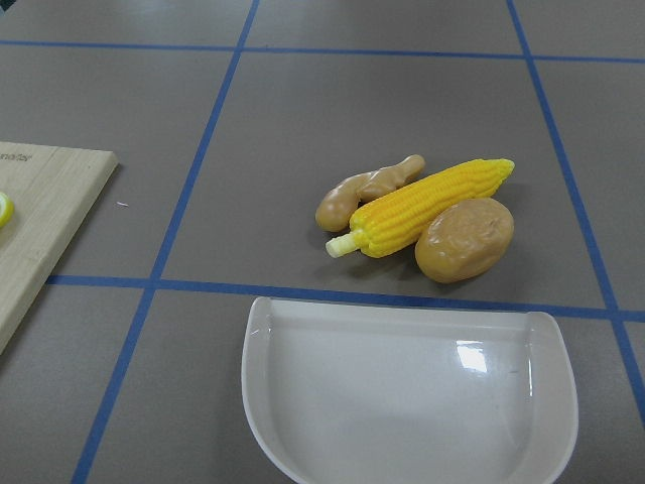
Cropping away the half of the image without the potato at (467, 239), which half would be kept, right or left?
Right.
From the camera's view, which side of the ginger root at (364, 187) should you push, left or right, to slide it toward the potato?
Left.
